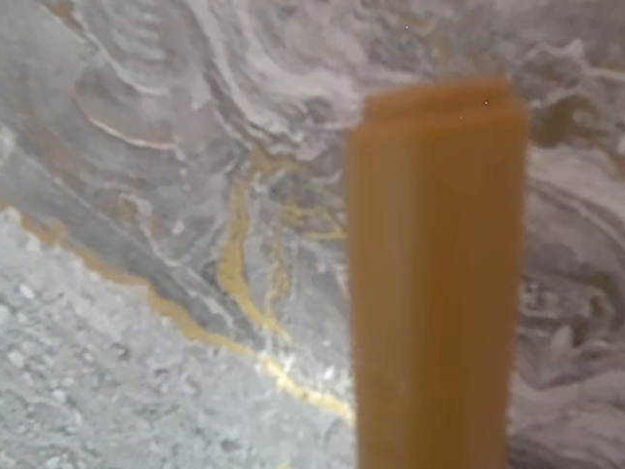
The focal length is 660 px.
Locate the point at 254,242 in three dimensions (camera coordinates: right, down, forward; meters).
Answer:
(-0.007, 0.001, 0.095)

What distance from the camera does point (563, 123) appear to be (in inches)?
2.83

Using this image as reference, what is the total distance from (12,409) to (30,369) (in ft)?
0.036

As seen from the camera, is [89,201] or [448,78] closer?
[448,78]

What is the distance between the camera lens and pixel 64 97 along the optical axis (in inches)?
3.97

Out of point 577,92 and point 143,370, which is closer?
point 577,92

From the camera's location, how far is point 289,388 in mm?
100

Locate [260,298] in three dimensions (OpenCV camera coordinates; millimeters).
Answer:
(-7, 9, 97)

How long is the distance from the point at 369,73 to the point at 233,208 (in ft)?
0.089

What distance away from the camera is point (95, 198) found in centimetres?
10.4

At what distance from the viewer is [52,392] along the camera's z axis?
12.2cm

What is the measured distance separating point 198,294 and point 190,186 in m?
0.016

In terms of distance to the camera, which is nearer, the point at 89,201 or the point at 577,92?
the point at 577,92

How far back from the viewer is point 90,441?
122 millimetres

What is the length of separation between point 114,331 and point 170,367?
11 mm

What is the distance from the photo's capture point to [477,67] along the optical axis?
7.4 cm

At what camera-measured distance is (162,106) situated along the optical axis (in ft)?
0.309

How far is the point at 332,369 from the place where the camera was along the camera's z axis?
0.314 feet

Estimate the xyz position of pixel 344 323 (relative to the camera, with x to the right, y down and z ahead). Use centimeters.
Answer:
(0.5, 1.2, 9.3)

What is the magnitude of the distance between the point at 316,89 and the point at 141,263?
0.129 feet
